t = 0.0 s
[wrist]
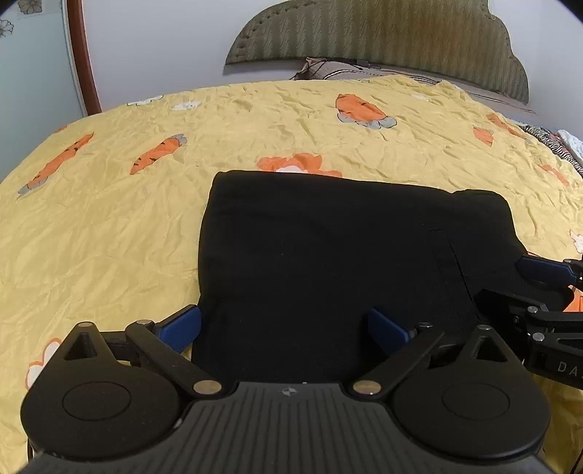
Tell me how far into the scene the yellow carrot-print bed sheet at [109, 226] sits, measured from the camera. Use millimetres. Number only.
223
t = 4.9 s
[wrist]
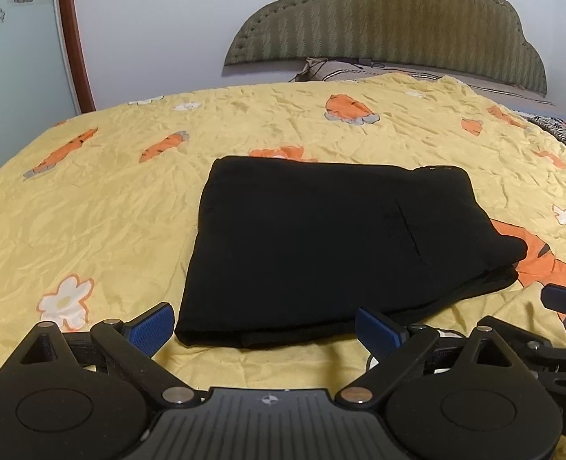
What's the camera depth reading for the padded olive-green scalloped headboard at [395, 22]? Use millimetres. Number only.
1168
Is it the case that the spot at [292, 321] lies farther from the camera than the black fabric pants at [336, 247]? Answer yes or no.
no
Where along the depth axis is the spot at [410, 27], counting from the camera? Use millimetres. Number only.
1184
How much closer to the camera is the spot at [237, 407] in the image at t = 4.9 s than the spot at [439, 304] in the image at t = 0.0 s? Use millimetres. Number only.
87
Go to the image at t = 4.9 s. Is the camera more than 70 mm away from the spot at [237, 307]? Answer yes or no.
yes
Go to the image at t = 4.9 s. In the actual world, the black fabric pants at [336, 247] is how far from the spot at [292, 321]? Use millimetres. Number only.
73
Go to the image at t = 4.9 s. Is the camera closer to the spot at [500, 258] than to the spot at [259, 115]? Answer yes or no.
yes
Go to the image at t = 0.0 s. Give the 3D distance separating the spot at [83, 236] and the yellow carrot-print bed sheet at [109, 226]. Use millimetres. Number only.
32
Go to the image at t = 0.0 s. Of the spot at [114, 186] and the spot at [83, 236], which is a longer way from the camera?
spot at [114, 186]
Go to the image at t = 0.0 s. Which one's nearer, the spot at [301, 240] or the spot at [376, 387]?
spot at [376, 387]
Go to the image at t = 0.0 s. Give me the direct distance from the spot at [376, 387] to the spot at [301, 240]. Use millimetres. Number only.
126
